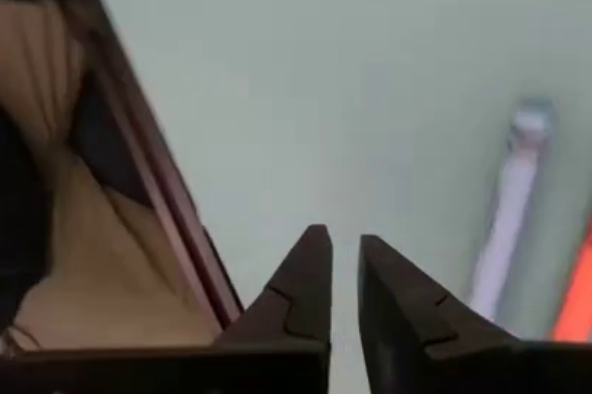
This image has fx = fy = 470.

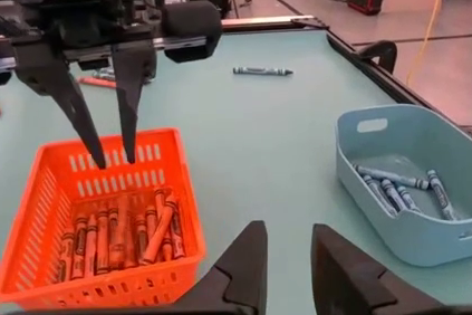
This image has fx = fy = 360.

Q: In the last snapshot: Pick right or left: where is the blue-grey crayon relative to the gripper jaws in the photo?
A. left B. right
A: B
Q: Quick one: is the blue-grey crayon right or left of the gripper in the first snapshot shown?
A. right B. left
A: A
